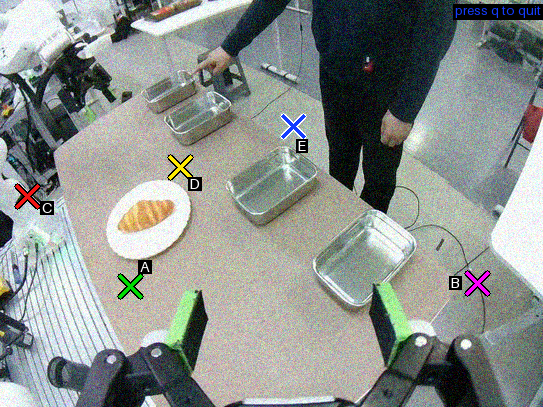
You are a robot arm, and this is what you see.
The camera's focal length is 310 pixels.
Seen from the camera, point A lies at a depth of 60.1cm.
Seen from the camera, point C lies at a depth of 74.8cm.
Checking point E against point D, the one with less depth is point D.
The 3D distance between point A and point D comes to 34.3cm.
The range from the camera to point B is 130.4cm.
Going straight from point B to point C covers 195.7cm.
